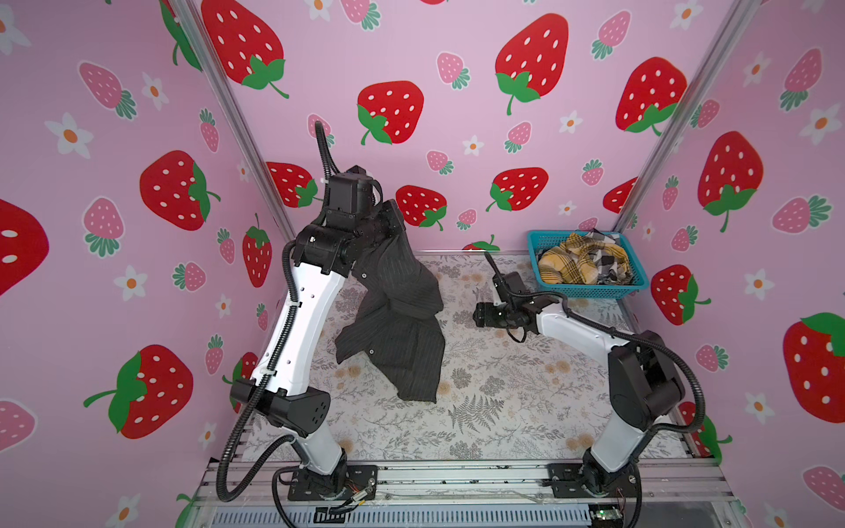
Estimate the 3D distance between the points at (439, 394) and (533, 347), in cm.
32.2
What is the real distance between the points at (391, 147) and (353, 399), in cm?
73.0
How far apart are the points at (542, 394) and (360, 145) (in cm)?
88.6
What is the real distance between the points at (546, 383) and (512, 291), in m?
0.345
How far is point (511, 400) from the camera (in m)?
0.880
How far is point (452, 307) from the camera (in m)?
1.081
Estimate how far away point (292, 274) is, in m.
0.455
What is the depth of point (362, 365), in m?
0.943
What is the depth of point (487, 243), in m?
1.250
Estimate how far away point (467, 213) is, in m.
1.143
